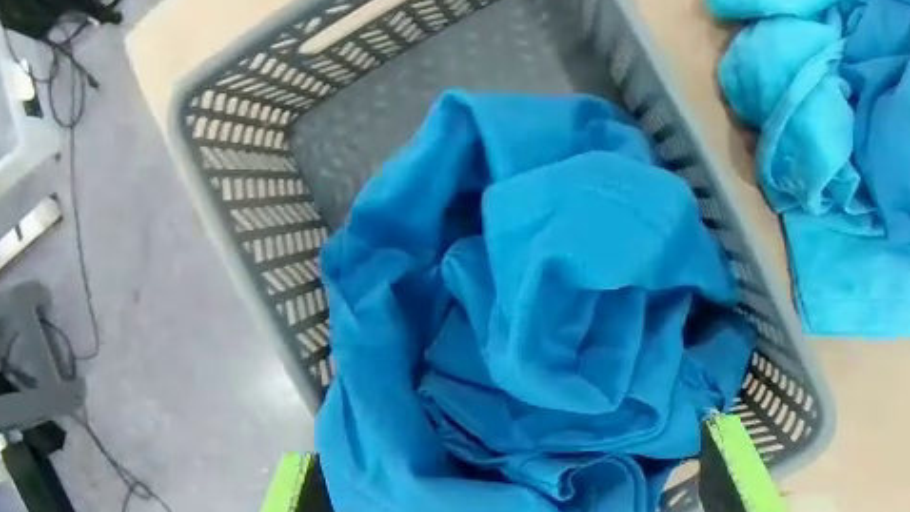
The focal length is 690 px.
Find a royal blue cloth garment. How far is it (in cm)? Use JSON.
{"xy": [528, 334], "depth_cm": 26.2}
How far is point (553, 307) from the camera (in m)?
0.27
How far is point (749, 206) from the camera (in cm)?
41.2
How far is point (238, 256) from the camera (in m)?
0.31
